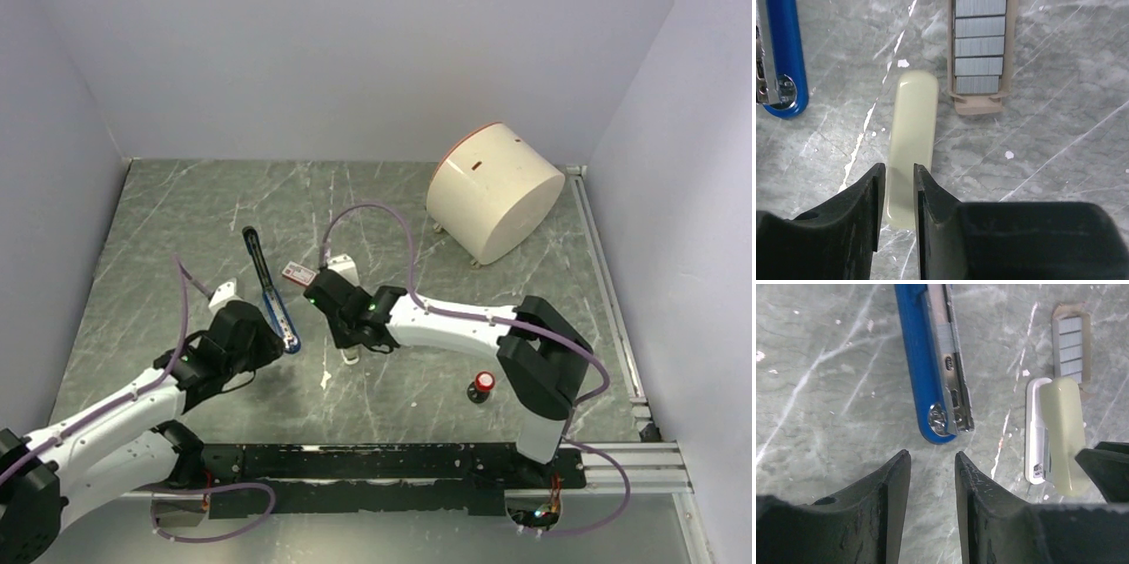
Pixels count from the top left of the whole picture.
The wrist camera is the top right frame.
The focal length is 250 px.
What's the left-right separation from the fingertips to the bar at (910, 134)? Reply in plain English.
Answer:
Estimate: 7 mm to the right.
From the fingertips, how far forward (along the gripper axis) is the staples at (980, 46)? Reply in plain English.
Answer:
Something like 85 mm.
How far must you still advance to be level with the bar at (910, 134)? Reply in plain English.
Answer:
24 mm in the pointing direction.
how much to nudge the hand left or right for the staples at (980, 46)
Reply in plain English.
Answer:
57 mm to the right.
